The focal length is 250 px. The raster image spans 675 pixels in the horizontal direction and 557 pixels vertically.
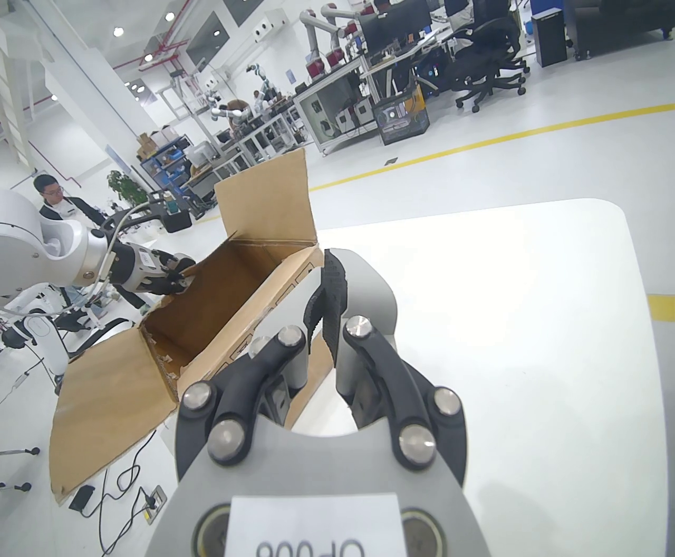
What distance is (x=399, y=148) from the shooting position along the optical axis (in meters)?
2.63

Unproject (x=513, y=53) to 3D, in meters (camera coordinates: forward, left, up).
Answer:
(2.168, -1.798, 2.082)

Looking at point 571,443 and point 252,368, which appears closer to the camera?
point 252,368

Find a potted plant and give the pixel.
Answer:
[124, 186]

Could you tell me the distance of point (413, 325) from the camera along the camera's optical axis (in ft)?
1.19

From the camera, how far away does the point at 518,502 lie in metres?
0.19

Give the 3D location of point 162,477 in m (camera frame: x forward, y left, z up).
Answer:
(1.090, 0.750, -0.952)

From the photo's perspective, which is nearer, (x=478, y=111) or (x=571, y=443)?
(x=571, y=443)

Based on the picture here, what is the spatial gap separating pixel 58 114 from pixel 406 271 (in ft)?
25.32

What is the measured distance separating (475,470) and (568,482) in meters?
0.07

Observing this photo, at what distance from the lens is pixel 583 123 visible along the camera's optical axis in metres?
1.44

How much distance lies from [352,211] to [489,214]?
1712 mm

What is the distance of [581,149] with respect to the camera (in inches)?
51.00

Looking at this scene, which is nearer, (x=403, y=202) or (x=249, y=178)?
(x=249, y=178)

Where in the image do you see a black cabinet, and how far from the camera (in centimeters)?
(548, 30), 218.2 centimeters

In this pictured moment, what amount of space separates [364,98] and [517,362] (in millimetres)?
3722

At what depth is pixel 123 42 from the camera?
4606mm

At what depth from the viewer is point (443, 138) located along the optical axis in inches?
89.71

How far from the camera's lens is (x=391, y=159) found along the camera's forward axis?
99.17 inches
